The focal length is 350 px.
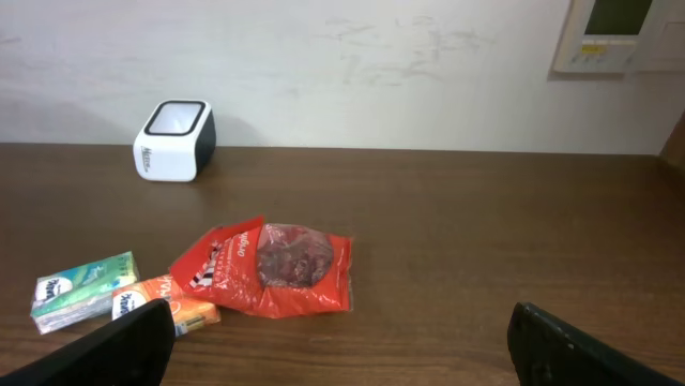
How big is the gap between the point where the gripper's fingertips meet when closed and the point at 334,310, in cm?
20.8

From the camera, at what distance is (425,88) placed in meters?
0.578

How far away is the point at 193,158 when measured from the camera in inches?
19.38

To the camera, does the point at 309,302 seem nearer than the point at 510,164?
Yes

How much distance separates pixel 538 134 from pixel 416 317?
0.474 metres

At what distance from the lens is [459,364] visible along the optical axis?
0.265m

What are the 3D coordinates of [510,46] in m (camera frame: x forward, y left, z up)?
(0.541, -0.268, 0.227)

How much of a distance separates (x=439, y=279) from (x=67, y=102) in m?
0.676

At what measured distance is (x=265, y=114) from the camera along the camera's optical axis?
0.607 metres

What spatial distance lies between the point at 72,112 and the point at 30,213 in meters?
0.259

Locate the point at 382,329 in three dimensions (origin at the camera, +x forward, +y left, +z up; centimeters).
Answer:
(29.2, -3.6, -11.6)

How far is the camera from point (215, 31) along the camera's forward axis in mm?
540

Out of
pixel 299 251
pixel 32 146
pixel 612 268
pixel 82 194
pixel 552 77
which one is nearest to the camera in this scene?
pixel 299 251

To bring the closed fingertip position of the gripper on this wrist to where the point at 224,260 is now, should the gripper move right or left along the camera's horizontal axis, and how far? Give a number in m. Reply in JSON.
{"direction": "left", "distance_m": 0.098}

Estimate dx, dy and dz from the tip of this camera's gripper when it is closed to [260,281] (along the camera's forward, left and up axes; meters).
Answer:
(0.205, 0.068, -0.043)

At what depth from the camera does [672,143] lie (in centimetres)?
60.6

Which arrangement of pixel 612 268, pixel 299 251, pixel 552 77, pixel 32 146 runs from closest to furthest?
1. pixel 299 251
2. pixel 612 268
3. pixel 552 77
4. pixel 32 146

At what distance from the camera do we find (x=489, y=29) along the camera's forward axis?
529 millimetres

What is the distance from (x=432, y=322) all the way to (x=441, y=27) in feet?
1.436

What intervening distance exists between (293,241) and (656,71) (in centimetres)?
64.1

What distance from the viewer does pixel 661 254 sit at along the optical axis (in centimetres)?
38.2

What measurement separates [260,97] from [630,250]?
0.555 m

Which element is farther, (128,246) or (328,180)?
(328,180)

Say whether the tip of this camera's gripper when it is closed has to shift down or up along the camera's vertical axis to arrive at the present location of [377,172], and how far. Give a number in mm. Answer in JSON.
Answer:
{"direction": "up", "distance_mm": 66}

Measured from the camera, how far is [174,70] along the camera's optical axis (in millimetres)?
571

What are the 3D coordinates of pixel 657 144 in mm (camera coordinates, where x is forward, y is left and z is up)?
(618, -572, 85)
